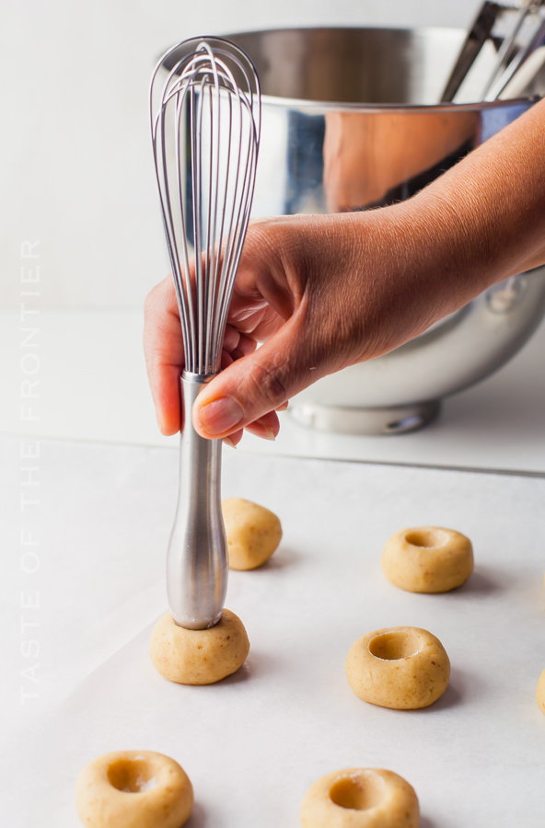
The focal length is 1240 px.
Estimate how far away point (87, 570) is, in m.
0.56
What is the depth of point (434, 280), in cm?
45.2
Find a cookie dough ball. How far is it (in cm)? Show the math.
Position in the image: (398, 668)
Edges: (345, 664), (449, 671)
Apparent size = √((449 − 345)² + (671 − 664)²) = 104 px
True size ≈ 4.0 cm
Distance from the camera = focal length × true size ÷ apparent size = 1240 × 4.0 ÷ 104 = 47.7 cm
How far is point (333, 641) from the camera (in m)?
0.51
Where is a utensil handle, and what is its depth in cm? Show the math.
Position in the image: (196, 524)
Edges: (194, 373), (198, 627)
Apparent size = √((198 − 194)² + (627 − 373)²) = 254 px
True size ≈ 9.4 cm
Distance from the camera = focal length × true size ÷ apparent size = 1240 × 9.4 ÷ 254 = 45.9 cm
